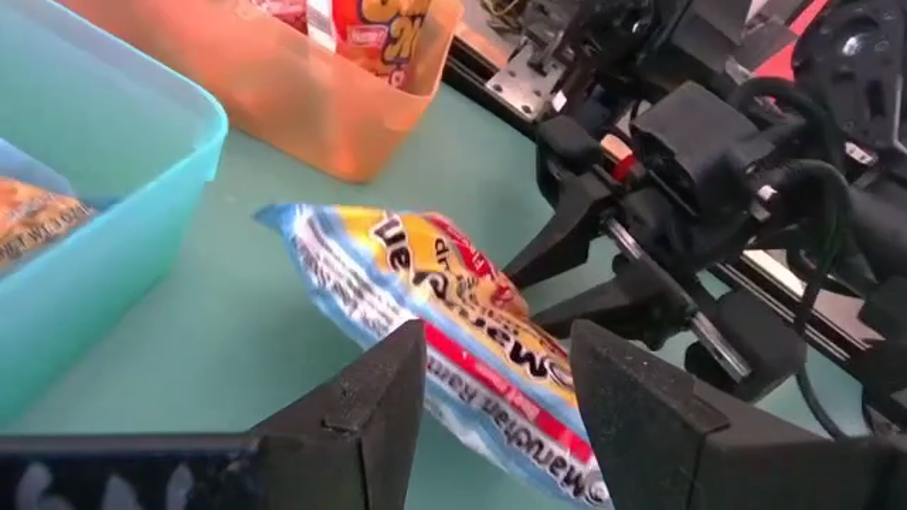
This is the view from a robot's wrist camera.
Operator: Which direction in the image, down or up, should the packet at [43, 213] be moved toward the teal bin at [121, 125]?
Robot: Up
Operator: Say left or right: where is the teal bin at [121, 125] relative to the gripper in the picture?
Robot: Left
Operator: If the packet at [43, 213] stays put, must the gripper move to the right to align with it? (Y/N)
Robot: N
